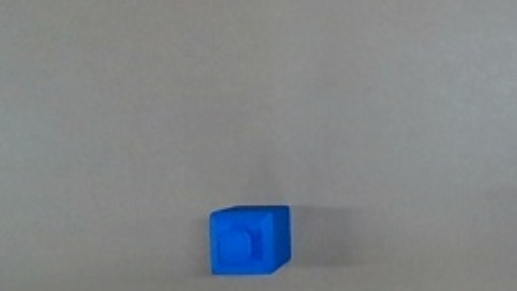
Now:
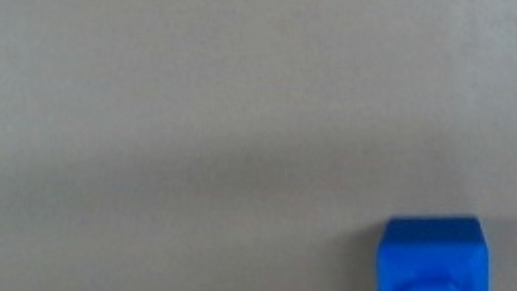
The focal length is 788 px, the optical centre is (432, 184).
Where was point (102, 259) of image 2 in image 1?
[58, 231]
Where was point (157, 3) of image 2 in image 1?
[96, 75]
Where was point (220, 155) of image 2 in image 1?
[132, 167]
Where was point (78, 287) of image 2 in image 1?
[42, 249]
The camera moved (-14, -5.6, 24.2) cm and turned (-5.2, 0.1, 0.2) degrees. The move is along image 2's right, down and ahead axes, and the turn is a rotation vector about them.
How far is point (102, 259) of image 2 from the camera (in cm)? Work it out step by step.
In image 1: (58, 231)
Lens distortion: small
Corrected for the turn = (58, 231) rotated by (5.2, -0.1, -0.2) degrees = (57, 161)
Parallax in y = 161 − 259 = -98 px
Pixels from centre = 161 − 184 = -23 px
Depth = (focal length × move down − pixels from centre × move ahead) / parallax = (788 × (-5.6) − (-23) × 24.2) / (-98) = (-4412.8 − (-556.6)) / (-98) = -3856.2 / (-98) = 39.3 cm
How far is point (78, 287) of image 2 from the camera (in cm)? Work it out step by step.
In image 1: (42, 249)
Lens distortion: small
Corrected for the turn = (42, 249) rotated by (5.2, -0.1, -0.2) degrees = (42, 179)
Parallax in y = 179 − 287 = -108 px
Pixels from centre = 179 − 184 = -5 px
Depth = (focal length × move down − pixels from centre × move ahead) / parallax = (788 × (-5.6) − (-5) × 24.2) / (-108) = (-4412.8 − (-121)) / (-108) = -4291.8 / (-108) = 39.7 cm
